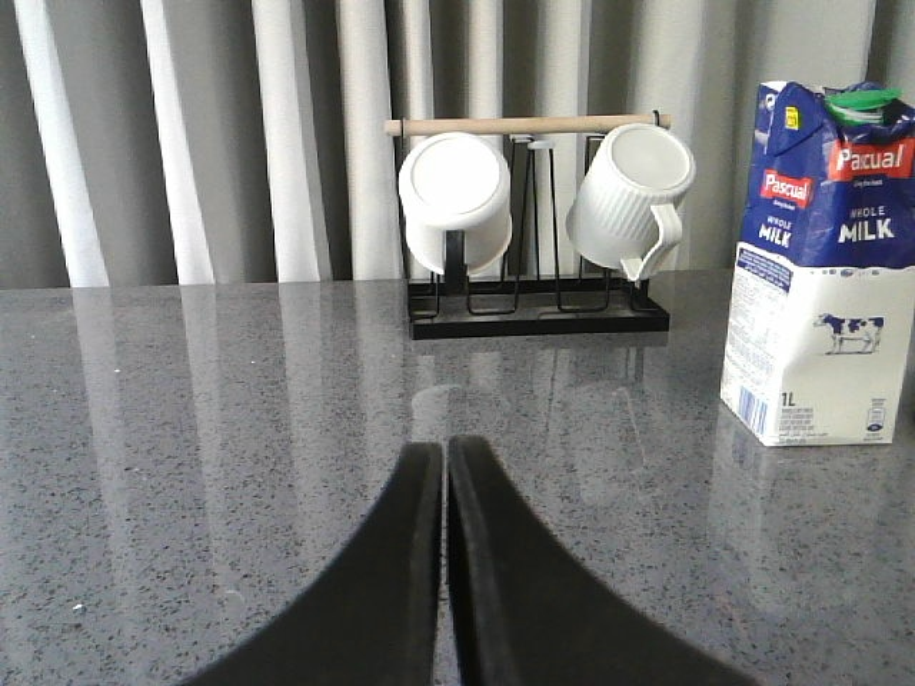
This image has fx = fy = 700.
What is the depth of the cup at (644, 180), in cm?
55.3
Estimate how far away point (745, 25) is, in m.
0.75
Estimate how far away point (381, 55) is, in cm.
69.1
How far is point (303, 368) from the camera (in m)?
0.54
